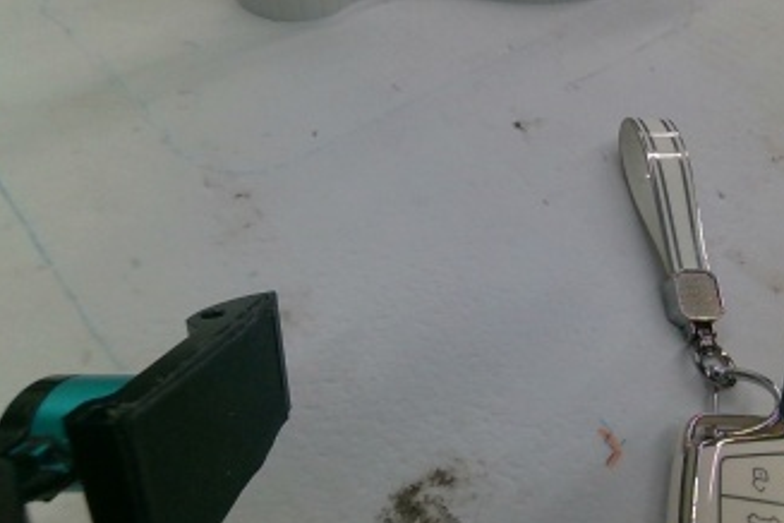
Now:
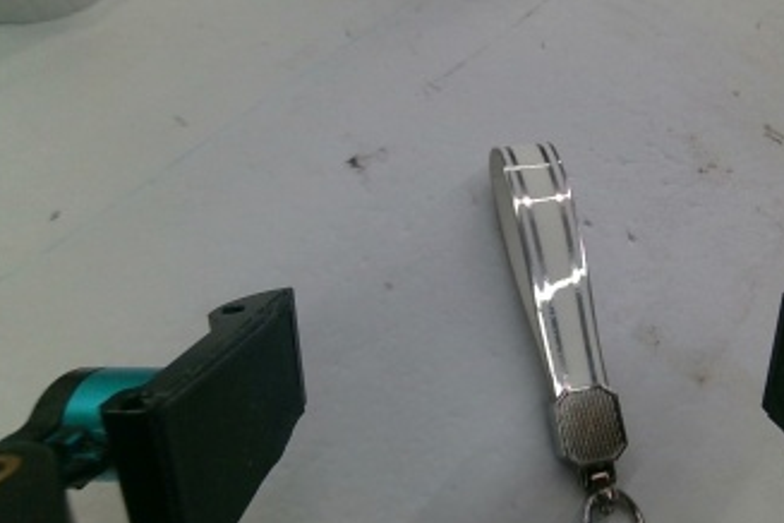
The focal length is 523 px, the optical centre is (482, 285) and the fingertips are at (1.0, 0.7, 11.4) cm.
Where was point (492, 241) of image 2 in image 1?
[619, 184]
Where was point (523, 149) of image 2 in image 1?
[651, 122]
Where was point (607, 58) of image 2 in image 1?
[702, 82]
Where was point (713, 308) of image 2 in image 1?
out of view
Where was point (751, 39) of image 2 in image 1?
out of view
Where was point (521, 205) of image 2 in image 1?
[652, 156]
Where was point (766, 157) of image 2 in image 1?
out of view
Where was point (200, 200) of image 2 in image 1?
[410, 135]
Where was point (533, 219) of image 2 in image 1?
[660, 166]
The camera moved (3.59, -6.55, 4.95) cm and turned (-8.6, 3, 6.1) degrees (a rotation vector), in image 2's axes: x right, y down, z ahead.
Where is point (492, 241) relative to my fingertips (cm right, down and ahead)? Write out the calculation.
Same point in image 1: (619, 184)
Lens distortion: small
Corrected for the turn = (619, 184) rotated by (8.6, -3, -6.1) degrees = (579, 88)
Shift in y = 88 − 241 = -153 px
Pixels from centre = 88 − 285 = -197 px
Depth = (focal length × move down − pixels from centre × move ahead) ÷ shift = (523 × (-6.55) − (-197) × 4.95) ÷ (-153) = (-3425.65 − (-975.15)) ÷ (-153) = -2450.5 ÷ (-153) = 16.0 cm
Right of the camera = (x − centre x) × depth ÷ focal length = (492 − 482) × 16.0 ÷ 523 = 0.3 cm
Down from the camera = (y − centre y) × depth ÷ focal length = (241 − 285) × 16.0 ÷ 523 = -1.3 cm
From the fingertips = (right, down, depth) − fingertips = (0.3, -1.3, 16.0) − (1.0, 0.7, 11.4) = (-0.7, -2.0, 4.6) cm
Between the fingers? no
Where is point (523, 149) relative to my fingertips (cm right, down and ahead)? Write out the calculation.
Same point in image 1: (651, 122)
Lens distortion: small
Corrected for the turn = (651, 122) rotated by (8.6, -3, -6.1) degrees = (608, 17)
Shift in y = 17 − 149 = -132 px
Pixels from centre = 17 − 285 = -268 px
Depth = (focal length × move down − pixels from centre × move ahead) ÷ shift = (523 × (-6.55) − (-268) × 4.95) ÷ (-132) = (-3425.65 − (-1326.6)) ÷ (-132) = -2099.05 ÷ (-132) = 15.9 cm
Right of the camera = (x − centre x) × depth ÷ focal length = (523 − 482) × 15.9 ÷ 523 = 1.2 cm
Down from the camera = (y − centre y) × depth ÷ focal length = (149 − 285) × 15.9 ÷ 523 = -4.1 cm
From the fingertips = (right, down, depth) − fingertips = (1.2, -4.1, 15.9) − (1.0, 0.7, 11.4) = (0.2, -4.8, 4.5) cm
Between the fingers? no
